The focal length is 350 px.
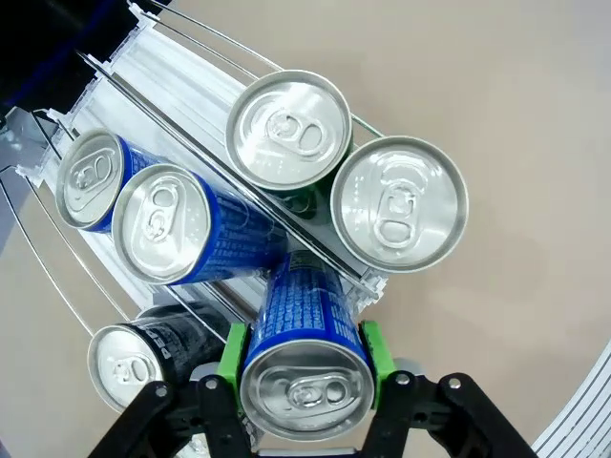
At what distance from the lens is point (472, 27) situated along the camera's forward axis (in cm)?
26.4

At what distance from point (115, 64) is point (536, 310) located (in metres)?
0.485

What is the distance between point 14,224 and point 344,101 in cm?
43.9

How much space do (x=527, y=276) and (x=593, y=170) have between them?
0.128m

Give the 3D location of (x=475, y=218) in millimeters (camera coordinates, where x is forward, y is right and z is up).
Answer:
(253, 136, 10)

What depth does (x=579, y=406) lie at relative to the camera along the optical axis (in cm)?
22.3

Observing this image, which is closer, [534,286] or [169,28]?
[534,286]

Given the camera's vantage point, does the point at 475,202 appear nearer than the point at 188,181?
No

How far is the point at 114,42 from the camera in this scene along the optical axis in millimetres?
301

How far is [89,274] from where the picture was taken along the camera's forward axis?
0.982 ft

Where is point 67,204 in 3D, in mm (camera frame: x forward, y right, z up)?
(134, -113, 13)

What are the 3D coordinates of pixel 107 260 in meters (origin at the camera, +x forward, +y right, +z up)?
(0.294, -0.194, -0.029)

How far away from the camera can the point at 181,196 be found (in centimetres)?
12.7

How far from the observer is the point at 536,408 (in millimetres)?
231

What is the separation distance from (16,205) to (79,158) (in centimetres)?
33.0

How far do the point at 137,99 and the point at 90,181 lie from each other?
0.707ft

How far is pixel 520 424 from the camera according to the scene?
0.232 m

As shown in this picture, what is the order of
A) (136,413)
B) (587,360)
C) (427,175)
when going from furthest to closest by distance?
(587,360)
(427,175)
(136,413)

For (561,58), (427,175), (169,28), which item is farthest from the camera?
(169,28)

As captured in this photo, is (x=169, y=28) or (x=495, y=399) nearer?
(x=495, y=399)

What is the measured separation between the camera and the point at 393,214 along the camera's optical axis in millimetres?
125

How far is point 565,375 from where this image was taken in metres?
0.229

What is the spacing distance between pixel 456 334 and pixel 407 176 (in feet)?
0.592
